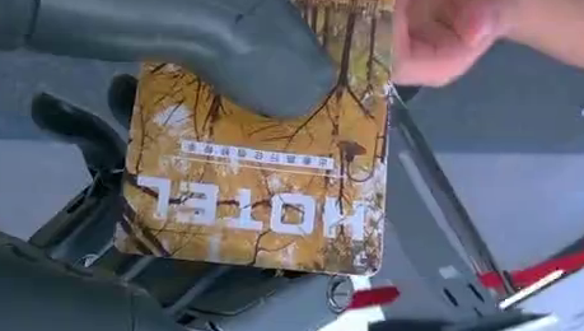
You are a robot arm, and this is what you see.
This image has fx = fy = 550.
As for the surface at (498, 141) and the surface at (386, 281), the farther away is the surface at (498, 141).
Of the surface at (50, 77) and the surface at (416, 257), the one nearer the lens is the surface at (416, 257).
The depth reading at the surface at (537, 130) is 3.10m.
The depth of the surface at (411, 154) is 1.79m.
